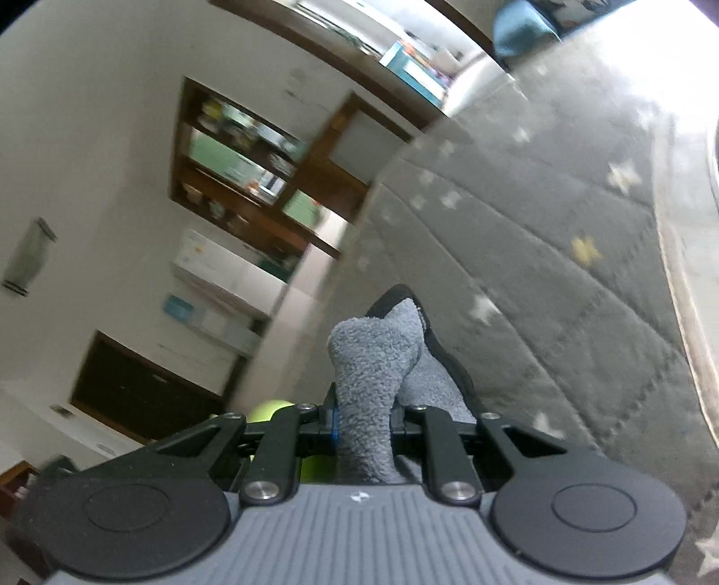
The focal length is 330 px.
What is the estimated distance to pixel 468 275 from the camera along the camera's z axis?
0.867 feet

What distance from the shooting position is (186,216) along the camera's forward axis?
381.4 cm

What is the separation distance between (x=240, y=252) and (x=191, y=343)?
55.28 inches

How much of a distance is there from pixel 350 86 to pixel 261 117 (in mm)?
814

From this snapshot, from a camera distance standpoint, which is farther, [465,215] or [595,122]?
[465,215]

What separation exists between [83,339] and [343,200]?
361.9 cm

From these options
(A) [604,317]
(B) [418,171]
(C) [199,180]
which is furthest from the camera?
(C) [199,180]

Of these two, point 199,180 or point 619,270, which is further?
point 199,180

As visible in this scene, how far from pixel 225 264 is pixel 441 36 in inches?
141.19

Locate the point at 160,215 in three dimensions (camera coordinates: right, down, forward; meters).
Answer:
(-2.609, -1.225, 3.640)

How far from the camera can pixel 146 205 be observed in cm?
354.2

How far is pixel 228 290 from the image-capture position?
370.1 centimetres

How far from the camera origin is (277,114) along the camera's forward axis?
2020 millimetres

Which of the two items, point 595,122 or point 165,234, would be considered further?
point 165,234

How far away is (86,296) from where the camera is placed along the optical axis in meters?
3.102

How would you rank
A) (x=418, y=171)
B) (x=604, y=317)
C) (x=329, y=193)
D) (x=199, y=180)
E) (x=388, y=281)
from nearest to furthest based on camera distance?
(x=604, y=317), (x=388, y=281), (x=418, y=171), (x=329, y=193), (x=199, y=180)

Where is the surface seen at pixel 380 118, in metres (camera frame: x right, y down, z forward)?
(0.124, -1.165, 1.786)

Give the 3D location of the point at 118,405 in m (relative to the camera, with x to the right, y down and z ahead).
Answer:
(-3.197, 1.263, 3.401)

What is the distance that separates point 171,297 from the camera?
3745mm

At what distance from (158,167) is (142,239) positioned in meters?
0.959

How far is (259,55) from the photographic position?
157.4 centimetres

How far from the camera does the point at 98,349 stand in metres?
3.292

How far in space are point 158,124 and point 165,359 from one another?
2.824 metres
